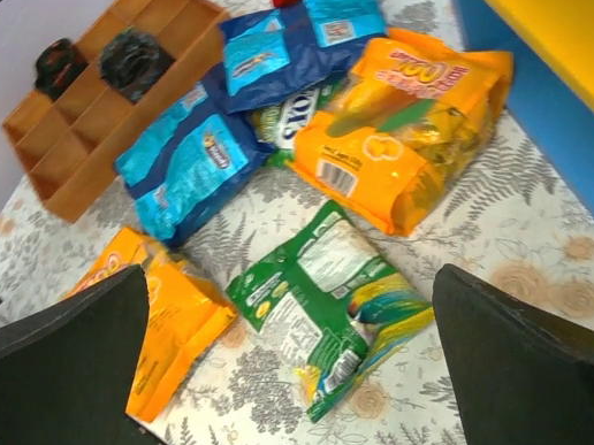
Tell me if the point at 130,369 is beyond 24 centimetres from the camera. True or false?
False.
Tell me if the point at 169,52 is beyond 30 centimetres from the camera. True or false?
True.
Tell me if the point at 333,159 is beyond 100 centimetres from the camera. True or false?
False.
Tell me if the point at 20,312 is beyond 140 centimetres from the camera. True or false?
False.
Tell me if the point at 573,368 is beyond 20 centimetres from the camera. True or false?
False.
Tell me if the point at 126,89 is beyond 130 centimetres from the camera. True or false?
False.
